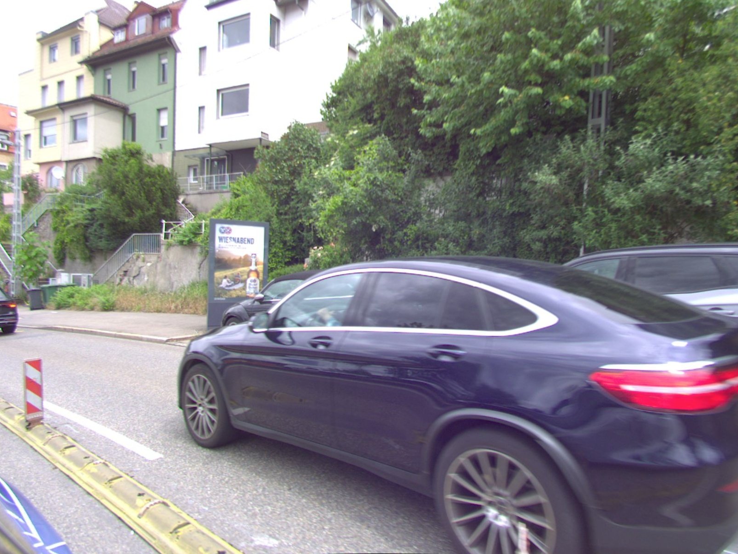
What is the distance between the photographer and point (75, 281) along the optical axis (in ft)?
77.6

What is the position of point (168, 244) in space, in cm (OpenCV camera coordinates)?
(-830, -132, 1940)

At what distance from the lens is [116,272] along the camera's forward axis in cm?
2396

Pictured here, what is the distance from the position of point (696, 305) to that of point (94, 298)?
21.8 metres

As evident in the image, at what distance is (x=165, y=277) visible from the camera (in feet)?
64.0

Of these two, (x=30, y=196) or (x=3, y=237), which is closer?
(x=3, y=237)

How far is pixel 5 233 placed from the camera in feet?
98.0

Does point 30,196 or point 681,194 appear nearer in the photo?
point 681,194

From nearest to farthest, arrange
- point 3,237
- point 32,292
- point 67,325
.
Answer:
point 67,325 → point 32,292 → point 3,237

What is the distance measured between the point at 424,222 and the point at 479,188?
2.16m

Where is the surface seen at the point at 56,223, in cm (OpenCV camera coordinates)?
(-1760, -293, 2657)

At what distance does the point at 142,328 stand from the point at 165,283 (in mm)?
7833

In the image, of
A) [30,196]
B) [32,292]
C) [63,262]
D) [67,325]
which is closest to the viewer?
[67,325]

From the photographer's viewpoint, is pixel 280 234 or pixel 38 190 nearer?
pixel 280 234

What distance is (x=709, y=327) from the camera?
1.53 meters

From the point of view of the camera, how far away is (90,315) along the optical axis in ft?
56.9

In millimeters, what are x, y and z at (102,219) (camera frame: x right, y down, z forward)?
(-12272, -2553, 21657)

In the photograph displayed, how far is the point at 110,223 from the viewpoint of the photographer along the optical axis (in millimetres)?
21768

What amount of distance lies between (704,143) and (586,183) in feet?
6.88

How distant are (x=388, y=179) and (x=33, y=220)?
29664 mm

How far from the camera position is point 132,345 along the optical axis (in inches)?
401

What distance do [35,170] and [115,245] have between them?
21.8 meters

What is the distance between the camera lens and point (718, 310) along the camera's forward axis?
174 cm
